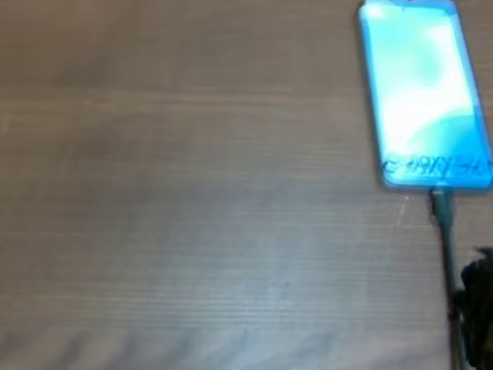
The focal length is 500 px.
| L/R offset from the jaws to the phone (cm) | right by 16 |
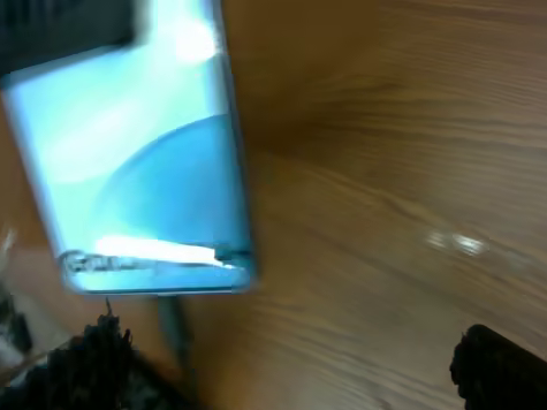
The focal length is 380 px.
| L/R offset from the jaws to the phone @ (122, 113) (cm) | left by 6 |
